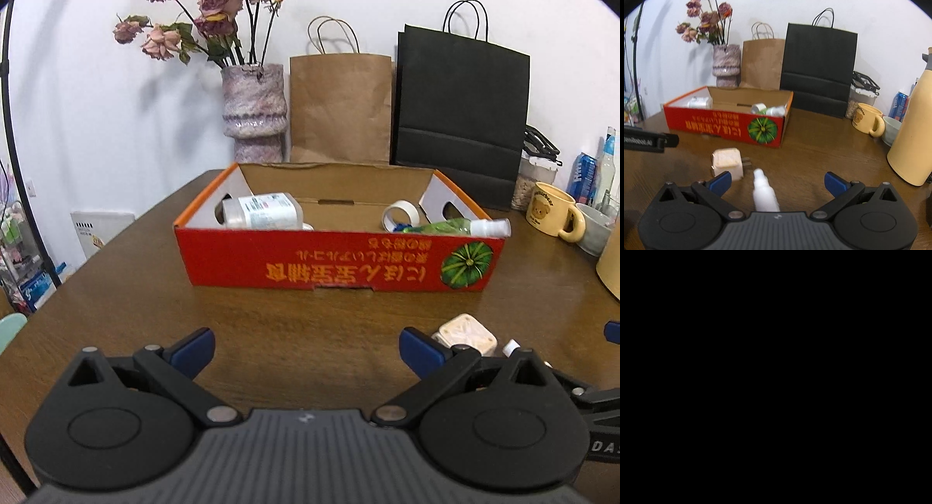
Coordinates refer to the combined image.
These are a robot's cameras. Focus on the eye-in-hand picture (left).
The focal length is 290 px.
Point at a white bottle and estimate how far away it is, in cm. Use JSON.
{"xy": [263, 211], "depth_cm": 30.4}
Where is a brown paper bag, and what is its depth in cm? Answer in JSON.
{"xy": [341, 108], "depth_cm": 50.4}
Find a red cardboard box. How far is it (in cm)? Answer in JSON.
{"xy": [337, 263], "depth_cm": 26.6}
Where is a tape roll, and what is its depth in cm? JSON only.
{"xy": [401, 215], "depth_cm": 36.4}
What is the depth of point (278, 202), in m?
0.319
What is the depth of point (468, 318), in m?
0.206
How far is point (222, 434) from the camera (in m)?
0.051
